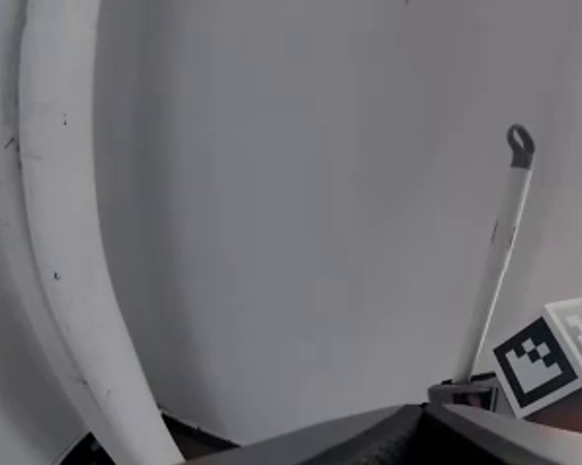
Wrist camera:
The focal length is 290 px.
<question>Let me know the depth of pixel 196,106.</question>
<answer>It's roughly 0.475 meters from the lens.</answer>
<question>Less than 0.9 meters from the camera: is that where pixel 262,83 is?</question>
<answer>Yes.</answer>
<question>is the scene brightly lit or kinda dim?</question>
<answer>kinda dim</answer>
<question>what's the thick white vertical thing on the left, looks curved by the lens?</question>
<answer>looks like a white pipe</answer>
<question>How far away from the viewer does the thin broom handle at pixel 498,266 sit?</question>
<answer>Around 0.310 meters.</answer>
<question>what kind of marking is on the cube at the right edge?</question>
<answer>black and white square fiducial-style pattern</answer>
